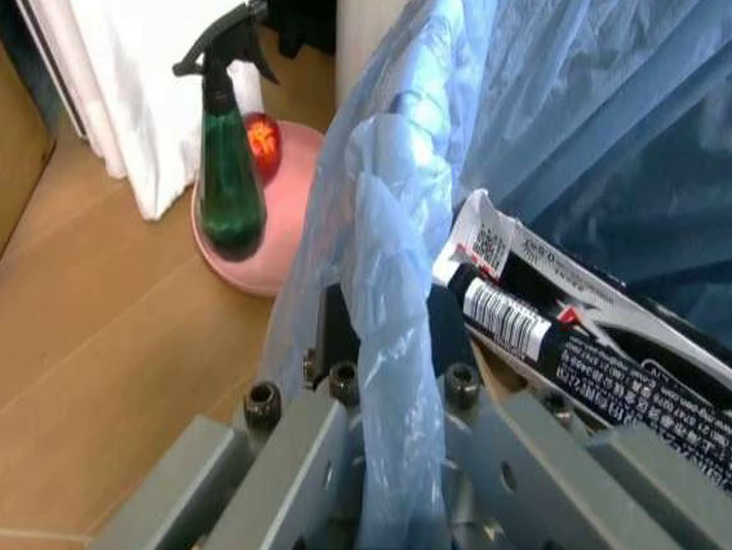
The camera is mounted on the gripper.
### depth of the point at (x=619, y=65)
It's about 184 mm away.

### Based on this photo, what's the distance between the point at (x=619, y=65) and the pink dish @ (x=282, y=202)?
It's about 426 mm.

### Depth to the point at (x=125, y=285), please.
It's roughly 487 mm from the lens.

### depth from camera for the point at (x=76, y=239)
The camera is 504 mm from the point at (x=76, y=239).

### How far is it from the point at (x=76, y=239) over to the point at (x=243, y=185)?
Close to 236 mm.

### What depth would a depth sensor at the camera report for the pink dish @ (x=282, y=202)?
Roughly 549 mm from the viewpoint.

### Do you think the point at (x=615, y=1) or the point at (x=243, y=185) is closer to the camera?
The point at (x=615, y=1) is closer.

